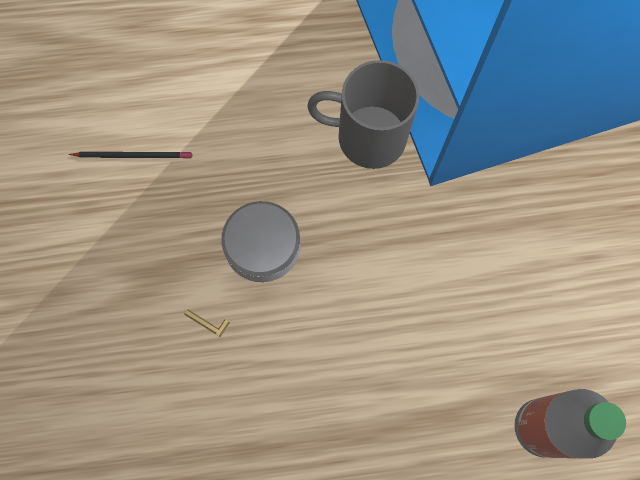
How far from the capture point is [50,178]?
829 millimetres

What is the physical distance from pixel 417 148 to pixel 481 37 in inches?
7.34

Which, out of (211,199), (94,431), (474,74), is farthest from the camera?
(211,199)

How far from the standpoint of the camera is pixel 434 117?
846mm

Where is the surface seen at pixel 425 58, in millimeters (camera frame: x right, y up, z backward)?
(125, 216, -857)

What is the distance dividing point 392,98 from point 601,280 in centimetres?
30.9

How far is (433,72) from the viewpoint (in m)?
0.85

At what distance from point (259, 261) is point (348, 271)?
102 mm

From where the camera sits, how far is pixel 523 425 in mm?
722

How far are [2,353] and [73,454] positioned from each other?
0.442 feet

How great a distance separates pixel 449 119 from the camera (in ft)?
2.77

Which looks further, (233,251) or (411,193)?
(411,193)

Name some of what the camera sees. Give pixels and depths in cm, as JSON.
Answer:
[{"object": "mug", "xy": [374, 106], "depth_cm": 85.2}, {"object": "can", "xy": [261, 241], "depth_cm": 77.3}]

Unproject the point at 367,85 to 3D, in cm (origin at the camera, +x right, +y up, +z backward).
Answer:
(5.3, 17.2, -80.1)

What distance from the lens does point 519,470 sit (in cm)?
74.3

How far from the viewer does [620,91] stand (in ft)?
2.41

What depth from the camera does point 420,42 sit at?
33.98 inches

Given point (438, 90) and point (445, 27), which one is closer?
point (445, 27)
